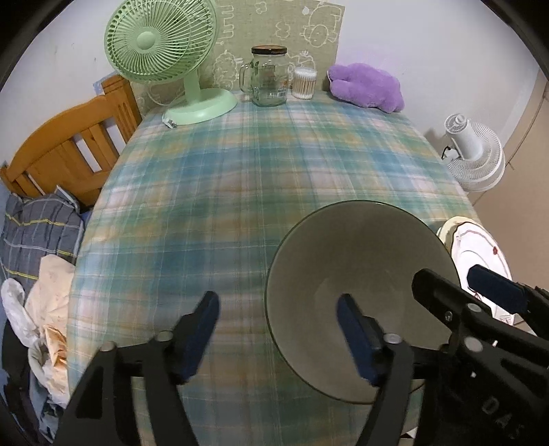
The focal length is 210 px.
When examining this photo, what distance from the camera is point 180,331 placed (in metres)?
0.073

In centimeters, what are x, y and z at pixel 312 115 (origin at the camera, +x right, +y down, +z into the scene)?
(7.6, -26.3, 38.8)

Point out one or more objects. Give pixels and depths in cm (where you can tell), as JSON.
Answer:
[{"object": "glass jar", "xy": [269, 79]}, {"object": "plaid tablecloth", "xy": [213, 192], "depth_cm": 26.7}, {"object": "grey-green bowl", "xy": [343, 247], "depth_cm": 15.0}, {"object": "green fan", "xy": [161, 41]}, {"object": "purple plush", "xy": [367, 86], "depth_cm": 39.0}]

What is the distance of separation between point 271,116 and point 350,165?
0.195m

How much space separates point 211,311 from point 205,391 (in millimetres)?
127

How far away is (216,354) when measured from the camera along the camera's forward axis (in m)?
0.172

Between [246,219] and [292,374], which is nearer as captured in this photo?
[292,374]

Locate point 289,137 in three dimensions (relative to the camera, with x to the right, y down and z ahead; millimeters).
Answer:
(21, -177, 337)

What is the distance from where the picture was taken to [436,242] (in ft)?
0.382

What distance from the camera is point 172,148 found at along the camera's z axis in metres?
0.319

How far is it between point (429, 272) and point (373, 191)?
0.217 metres

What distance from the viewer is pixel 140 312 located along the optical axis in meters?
0.184

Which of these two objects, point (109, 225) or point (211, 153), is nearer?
point (109, 225)

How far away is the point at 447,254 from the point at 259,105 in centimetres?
44.7

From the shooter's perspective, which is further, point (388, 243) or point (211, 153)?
point (211, 153)

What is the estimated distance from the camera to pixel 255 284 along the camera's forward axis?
0.209 metres

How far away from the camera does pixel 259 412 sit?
14.6cm

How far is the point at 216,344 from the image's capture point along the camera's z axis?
0.581ft
